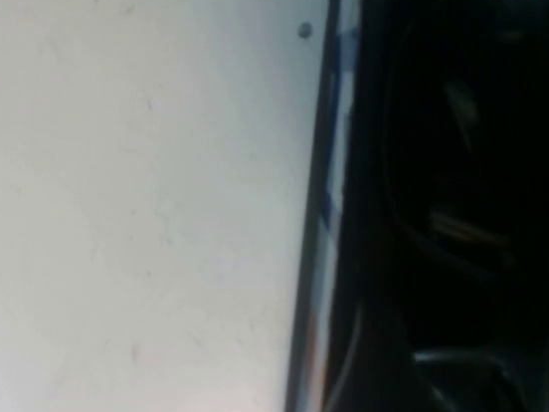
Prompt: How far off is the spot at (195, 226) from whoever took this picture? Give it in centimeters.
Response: Approximately 14.2 cm.

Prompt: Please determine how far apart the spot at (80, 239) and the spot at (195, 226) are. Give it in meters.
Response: It comes to 0.027 m.

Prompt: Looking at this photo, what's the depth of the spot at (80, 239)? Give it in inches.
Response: Roughly 5.6 in.

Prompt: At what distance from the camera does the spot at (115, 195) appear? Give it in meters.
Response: Estimated at 0.140 m.

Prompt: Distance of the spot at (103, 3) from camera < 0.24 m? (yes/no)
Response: yes

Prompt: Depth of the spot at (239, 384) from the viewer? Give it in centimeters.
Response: Somewhere near 15.2 cm.

